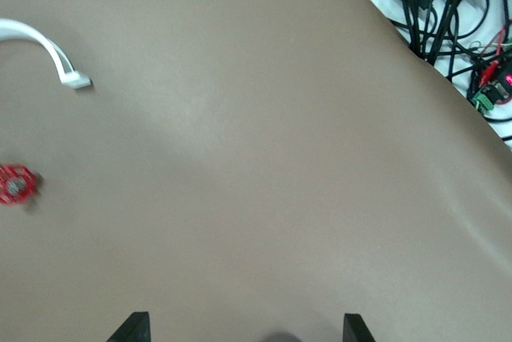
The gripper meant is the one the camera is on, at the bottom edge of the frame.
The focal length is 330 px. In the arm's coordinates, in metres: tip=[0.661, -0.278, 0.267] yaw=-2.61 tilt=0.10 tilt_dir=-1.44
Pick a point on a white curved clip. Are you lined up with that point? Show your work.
White curved clip: pixel (77, 79)
Going straight down, the gripper lands at: (251, 255)
Error right in the image ≈ -0.216 m
Error up in the image ≈ 0.227 m
Image right, in the arm's axes = (cos(yaw), sin(yaw)) = (cos(-2.61), sin(-2.61)) = (-0.862, -0.507)
Image up, in the arm's axes = (-sin(yaw), cos(yaw)) = (0.507, -0.862)
Move = error right · image right + error up · image up = -0.216 · (-0.862, -0.507) + 0.227 · (0.507, -0.862) = (0.301, -0.086) m
Goal = tip + move = (0.661, -0.278) + (0.301, -0.086) = (0.962, -0.364) m
Distance to move = √(0.301² + (-0.086)²) = 0.313 m
Lined up (within 0.02 m)? 0.313 ≥ 0.02, so no
